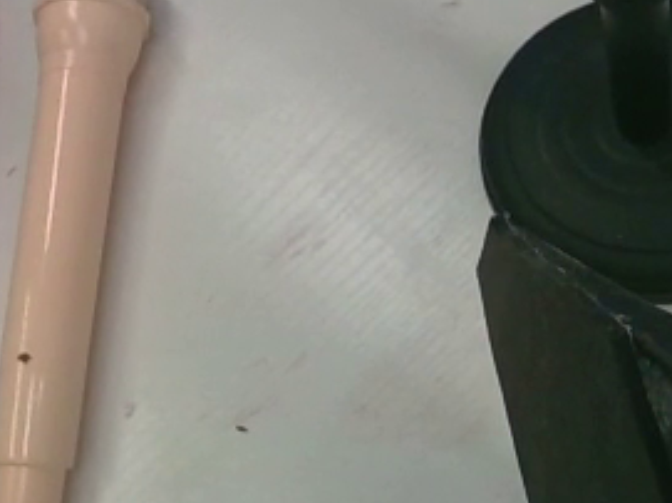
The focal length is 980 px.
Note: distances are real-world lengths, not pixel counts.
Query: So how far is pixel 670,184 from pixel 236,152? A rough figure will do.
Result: 16 cm
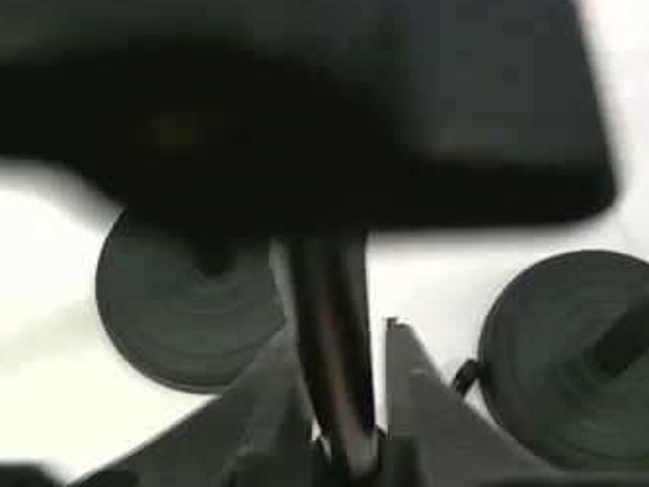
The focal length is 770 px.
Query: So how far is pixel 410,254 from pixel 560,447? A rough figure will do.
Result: 11 cm
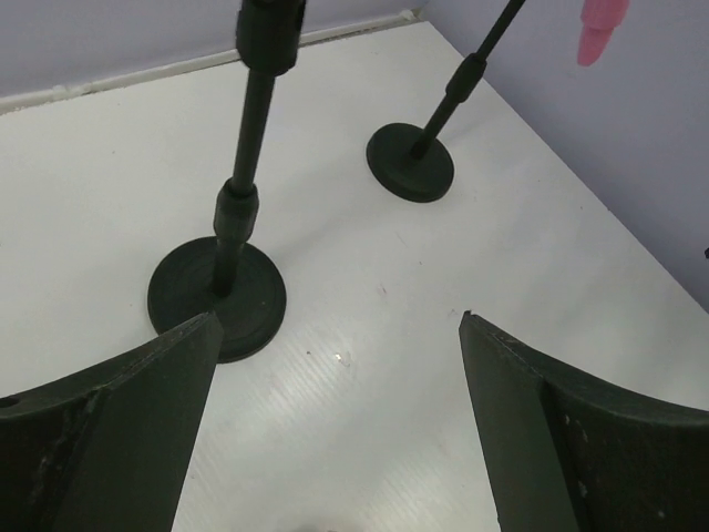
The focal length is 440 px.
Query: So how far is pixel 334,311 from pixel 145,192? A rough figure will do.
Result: 20 cm
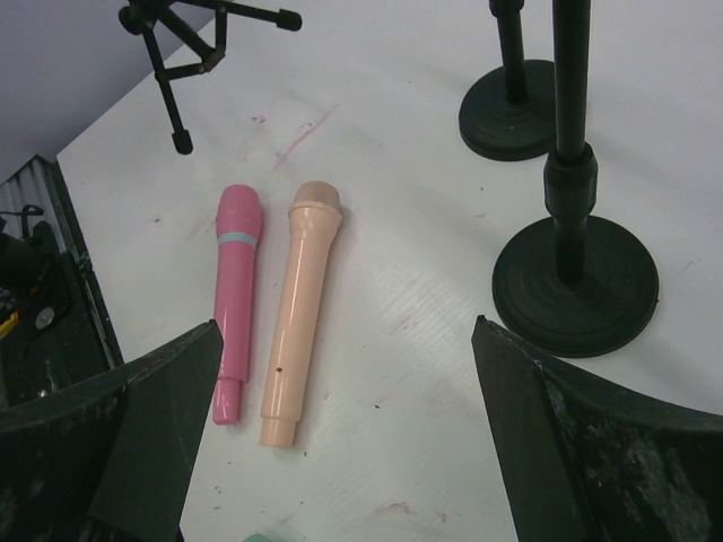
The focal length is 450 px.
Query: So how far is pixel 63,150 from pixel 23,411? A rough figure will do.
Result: 82 cm
